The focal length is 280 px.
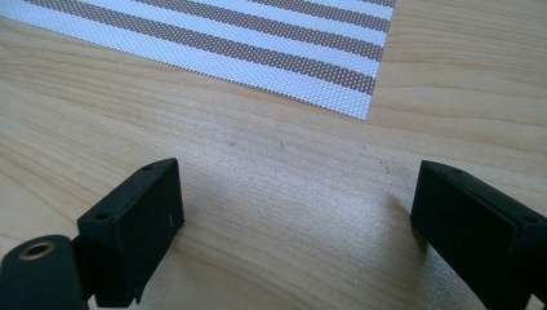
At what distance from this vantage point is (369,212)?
103 millimetres

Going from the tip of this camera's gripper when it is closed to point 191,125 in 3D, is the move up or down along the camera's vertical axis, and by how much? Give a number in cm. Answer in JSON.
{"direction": "up", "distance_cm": 1.9}

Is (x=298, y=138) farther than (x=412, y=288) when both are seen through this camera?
Yes

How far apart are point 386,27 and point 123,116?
0.461ft

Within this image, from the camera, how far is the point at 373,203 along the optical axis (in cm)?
10.5

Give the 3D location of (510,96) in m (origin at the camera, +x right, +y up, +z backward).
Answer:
(0.111, 0.027, -0.130)

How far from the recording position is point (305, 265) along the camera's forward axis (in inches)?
3.73

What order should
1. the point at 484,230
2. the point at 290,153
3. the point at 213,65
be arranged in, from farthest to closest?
1. the point at 213,65
2. the point at 290,153
3. the point at 484,230

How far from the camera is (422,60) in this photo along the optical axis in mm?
140

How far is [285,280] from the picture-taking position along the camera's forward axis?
0.093m

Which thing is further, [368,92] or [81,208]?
[368,92]

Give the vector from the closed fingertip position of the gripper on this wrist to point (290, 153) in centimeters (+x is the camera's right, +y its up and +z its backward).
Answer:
(-0.2, 0.7, -0.2)

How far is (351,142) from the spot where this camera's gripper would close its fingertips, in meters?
0.027

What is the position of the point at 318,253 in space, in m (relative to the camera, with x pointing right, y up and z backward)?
(0.016, -0.034, -0.097)

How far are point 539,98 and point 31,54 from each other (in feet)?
0.811

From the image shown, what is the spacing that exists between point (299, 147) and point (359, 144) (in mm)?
25

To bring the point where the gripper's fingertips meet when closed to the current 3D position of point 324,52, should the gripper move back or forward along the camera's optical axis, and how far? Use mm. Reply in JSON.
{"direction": "forward", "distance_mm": 29}

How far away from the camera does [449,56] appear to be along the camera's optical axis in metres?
0.142

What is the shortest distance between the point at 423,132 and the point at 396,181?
2.8cm

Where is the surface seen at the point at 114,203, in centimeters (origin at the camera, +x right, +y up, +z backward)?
(-3.5, -1.1, -6.2)

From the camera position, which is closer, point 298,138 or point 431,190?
point 431,190

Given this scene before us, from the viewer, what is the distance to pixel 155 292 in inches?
3.57

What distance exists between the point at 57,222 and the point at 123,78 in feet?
0.228

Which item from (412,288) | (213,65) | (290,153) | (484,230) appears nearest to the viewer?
(484,230)

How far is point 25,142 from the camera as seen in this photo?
11.7cm

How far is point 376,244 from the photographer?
9.8 cm

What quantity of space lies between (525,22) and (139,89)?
20.7 cm
